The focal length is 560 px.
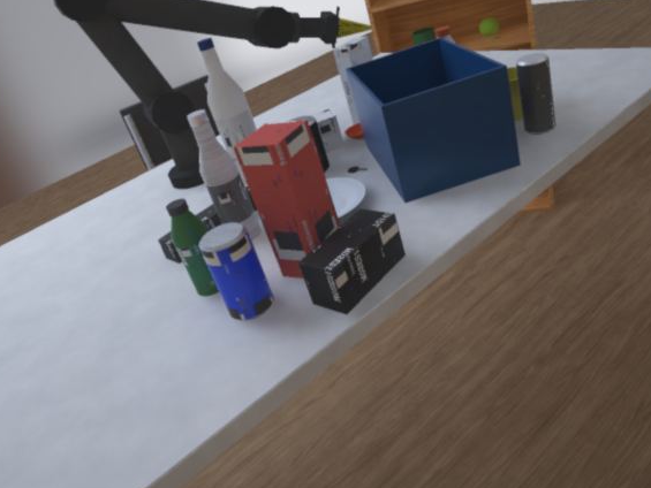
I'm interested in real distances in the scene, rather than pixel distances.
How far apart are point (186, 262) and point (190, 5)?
62.9cm

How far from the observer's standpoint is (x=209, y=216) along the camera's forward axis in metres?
1.002

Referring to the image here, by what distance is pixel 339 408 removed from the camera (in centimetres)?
177.6

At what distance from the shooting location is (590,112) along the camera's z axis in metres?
1.022

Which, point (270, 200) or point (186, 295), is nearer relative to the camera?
point (270, 200)

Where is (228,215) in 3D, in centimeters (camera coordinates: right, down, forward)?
(-16.2, -4.8, 94.1)

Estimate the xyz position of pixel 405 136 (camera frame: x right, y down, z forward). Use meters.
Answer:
(0.123, -0.168, 0.873)

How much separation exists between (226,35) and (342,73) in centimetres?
27.3

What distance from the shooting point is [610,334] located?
1.721 meters

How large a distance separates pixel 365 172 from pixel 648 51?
2.230 feet

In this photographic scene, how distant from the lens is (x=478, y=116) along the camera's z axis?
0.876 metres

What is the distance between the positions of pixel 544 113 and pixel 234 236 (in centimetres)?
60.1

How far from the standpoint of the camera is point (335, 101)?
1.523m

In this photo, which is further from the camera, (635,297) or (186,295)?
(635,297)

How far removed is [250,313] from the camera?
0.765 meters

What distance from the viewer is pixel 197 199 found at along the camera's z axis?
1201 mm

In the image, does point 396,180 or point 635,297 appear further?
point 635,297
